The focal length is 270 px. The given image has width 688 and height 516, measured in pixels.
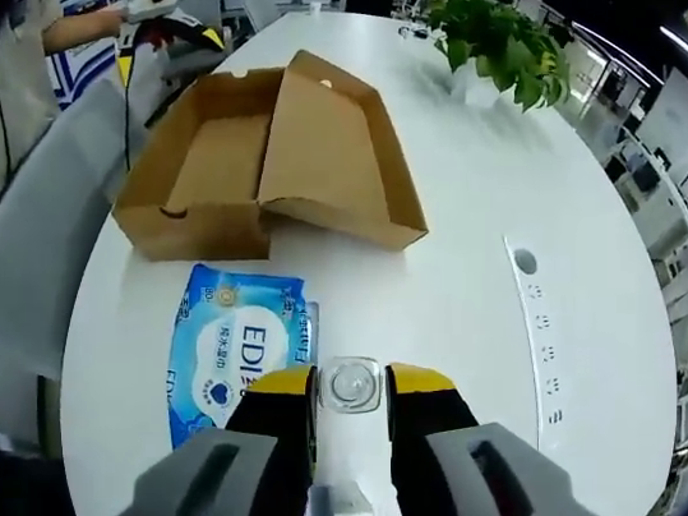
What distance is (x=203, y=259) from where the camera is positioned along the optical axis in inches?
10.30

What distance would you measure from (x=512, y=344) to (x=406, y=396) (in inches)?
9.43

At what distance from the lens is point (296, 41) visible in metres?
0.668

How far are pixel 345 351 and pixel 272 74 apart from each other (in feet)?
1.302

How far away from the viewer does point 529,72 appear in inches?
12.94

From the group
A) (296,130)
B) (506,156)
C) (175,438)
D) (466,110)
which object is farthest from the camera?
(466,110)

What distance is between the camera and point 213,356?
18.2cm

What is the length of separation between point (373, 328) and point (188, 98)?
40.6 centimetres

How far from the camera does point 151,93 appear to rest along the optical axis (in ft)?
4.715

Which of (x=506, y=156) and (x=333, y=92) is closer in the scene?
(x=333, y=92)

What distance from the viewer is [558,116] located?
0.645 meters

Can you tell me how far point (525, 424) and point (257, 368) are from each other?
0.913 feet

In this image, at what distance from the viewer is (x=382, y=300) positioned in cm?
26.3

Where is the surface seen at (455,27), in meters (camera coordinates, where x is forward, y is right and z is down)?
(0.360, 0.224, -0.469)

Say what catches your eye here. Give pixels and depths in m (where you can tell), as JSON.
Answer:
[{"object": "grey chair", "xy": [23, 253]}, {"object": "wipes pack", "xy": [238, 353], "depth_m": 0.188}, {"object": "socket strip", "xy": [538, 337], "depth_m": 0.250}, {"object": "white bottle", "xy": [350, 395], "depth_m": 0.101}, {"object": "box", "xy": [203, 176], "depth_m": 0.320}, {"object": "plant", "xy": [503, 42], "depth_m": 0.320}]

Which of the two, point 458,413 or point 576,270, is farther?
point 576,270

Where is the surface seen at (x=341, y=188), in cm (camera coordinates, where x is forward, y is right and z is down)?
(27.6, -0.3, -7.3)

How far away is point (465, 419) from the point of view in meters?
0.061
